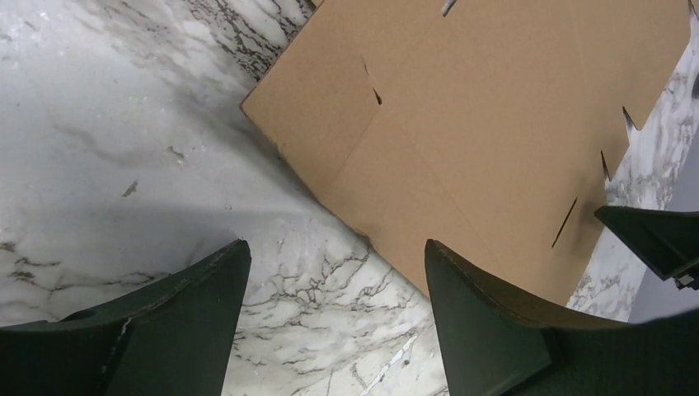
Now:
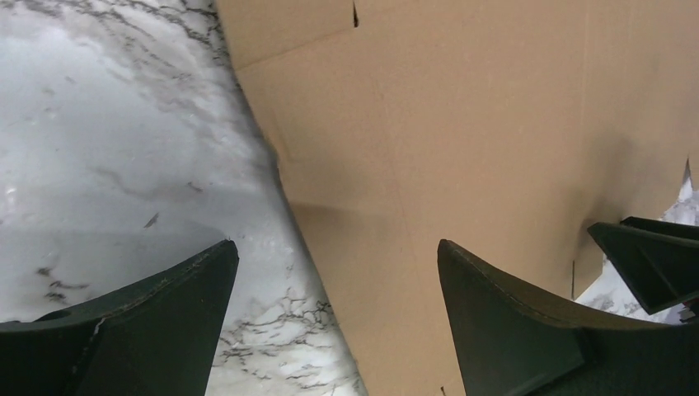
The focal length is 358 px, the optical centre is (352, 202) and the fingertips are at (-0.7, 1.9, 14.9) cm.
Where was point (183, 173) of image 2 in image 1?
[162, 136]
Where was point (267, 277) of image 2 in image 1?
[257, 253]
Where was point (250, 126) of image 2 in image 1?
[232, 87]
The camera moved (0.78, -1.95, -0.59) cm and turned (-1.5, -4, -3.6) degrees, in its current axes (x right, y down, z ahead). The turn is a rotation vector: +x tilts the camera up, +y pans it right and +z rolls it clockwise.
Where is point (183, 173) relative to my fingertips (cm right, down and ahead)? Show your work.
In image 1: (162, 136)
Lens distortion: small
Corrected for the turn = (162, 136) rotated by (1.5, 4, 3.6) degrees = (197, 118)
Disparity in y = 118 - 173 = -55 px
Pixels from centre = 118 - 202 = -84 px
Depth = (focal length × move down - pixels from centre × move ahead) / disparity = (358 × (-1.95) - (-84) × (-0.59)) / (-55) = (-698.1 - 49.56) / (-55) = -747.66 / (-55) = 13.6 cm
Right of the camera = (x - centre x) × depth / focal length = (183 - 352) × 13.6 / 358 = -6.4 cm
Down from the camera = (y - centre y) × depth / focal length = (173 - 202) × 13.6 / 358 = -1.1 cm
From the fingertips = (right, down, depth) - fingertips = (-6.4, -1.1, 13.6) - (-0.7, 1.9, 14.9) = (-5.7, -3.0, -1.3) cm
If I closed now, would that point be between the fingertips? no
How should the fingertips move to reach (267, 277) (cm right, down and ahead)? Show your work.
In image 1: (257, 253)
Lens distortion: small
Corrected for the turn = (257, 253) rotated by (1.5, 4, 3.6) degrees = (281, 238)
Disparity in y = 238 - 277 = -39 px
Pixels from centre = 238 - 202 = 36 px
Depth = (focal length × move down - pixels from centre × move ahead) / disparity = (358 × (-1.95) - 36 × (-0.59)) / (-39) = (-698.1 - (-21.24)) / (-39) = -676.86 / (-39) = 17.4 cm
Right of the camera = (x - centre x) × depth / focal length = (267 - 352) × 17.4 / 358 = -4.1 cm
Down from the camera = (y - centre y) × depth / focal length = (277 - 202) × 17.4 / 358 = 3.6 cm
From the fingertips = (right, down, depth) - fingertips = (-4.1, 3.6, 17.4) - (-0.7, 1.9, 14.9) = (-3.4, 1.7, 2.5) cm
If I closed now, would that point be between the fingertips? no
